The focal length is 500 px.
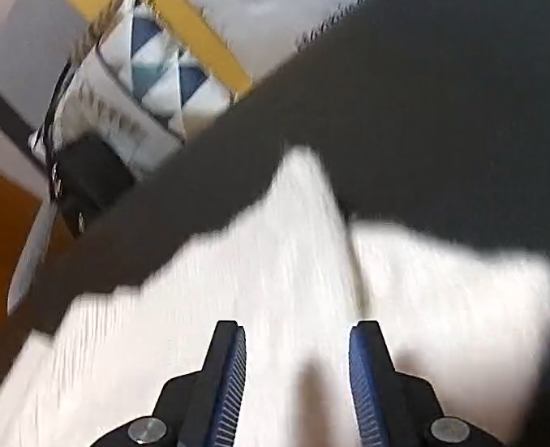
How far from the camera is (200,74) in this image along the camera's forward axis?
909 mm

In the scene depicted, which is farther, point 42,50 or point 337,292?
point 42,50

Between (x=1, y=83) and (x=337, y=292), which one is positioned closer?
(x=337, y=292)

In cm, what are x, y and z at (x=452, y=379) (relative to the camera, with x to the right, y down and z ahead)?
(5.9, 5.3, 15.5)

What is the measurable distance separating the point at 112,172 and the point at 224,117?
566 mm

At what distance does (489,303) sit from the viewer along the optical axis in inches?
6.37

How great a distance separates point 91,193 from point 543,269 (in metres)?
0.893

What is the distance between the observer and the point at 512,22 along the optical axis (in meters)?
0.230

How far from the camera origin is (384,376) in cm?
9.3

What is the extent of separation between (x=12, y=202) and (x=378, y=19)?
1662mm

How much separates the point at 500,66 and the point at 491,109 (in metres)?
0.030

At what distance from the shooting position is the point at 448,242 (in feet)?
0.627

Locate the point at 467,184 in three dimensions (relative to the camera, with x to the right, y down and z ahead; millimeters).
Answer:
(81, -16, 200)

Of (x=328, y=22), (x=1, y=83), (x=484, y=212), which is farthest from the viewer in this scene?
(x=1, y=83)

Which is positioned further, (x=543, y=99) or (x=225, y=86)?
(x=225, y=86)

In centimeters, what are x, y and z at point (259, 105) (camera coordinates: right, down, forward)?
(-1.4, -10.0, 41.5)

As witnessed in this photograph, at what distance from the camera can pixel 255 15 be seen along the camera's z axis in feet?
2.537

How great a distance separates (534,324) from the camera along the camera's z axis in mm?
145

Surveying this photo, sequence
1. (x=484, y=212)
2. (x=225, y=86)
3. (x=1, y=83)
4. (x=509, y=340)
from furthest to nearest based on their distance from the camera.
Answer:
(x=1, y=83) → (x=225, y=86) → (x=484, y=212) → (x=509, y=340)

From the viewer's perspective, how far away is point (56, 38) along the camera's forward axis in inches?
39.66

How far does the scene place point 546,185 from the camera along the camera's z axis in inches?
6.63

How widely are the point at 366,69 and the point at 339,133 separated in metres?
0.057
